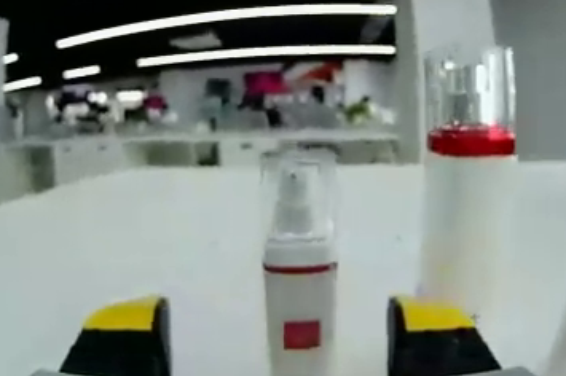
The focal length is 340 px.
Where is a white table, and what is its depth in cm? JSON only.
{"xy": [93, 268], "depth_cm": 28.1}
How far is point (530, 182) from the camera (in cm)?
58.2
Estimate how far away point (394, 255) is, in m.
0.31
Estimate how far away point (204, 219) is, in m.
0.46
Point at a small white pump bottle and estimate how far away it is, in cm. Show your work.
Pixel: (298, 285)
Opposite edges: (263, 283), (337, 283)
Size in pixels = 337 - 263 = 74 px
Physical size ≈ 2.8 cm
Distance = focal length × physical size / size in pixels = 340 × 2.8 / 74 = 12.9 cm
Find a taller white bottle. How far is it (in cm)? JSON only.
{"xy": [467, 217], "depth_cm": 13.2}
